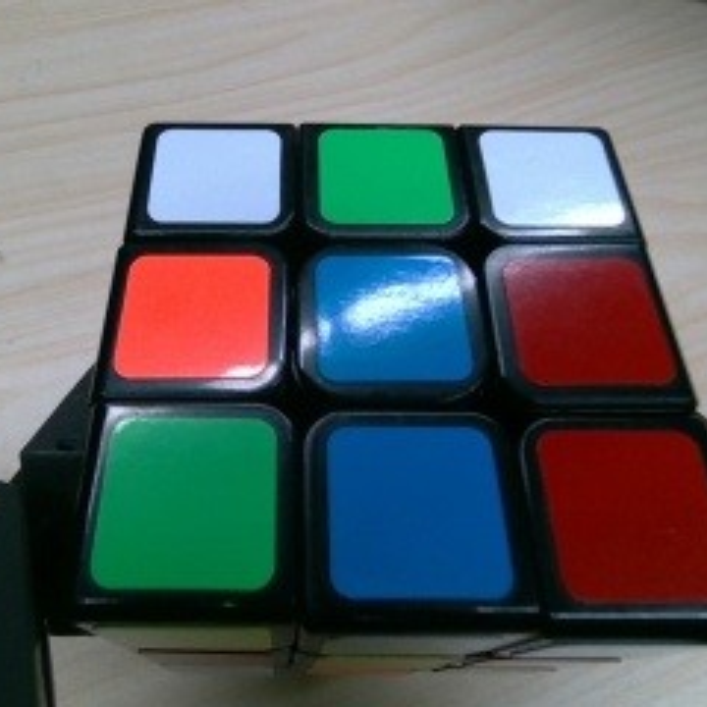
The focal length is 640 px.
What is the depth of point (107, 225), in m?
0.186
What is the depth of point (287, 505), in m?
0.060
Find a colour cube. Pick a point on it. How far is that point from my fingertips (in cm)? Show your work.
Where the fingertips would meet: pixel (354, 396), depth ≈ 11.4 cm
Colour cube: pixel (407, 490), depth ≈ 6.1 cm
Ahead = object depth - fingertip depth = 6.1 - 11.4 = -5.3 cm
Right of the fingertips ≈ 0.1 cm
Down from the fingertips ≈ 0.6 cm
Distance = √(ahead² + right² + down²) = √((-5.3)² + 0.1² + 0.6²) = 5.3 cm
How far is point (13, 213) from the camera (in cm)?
18.8
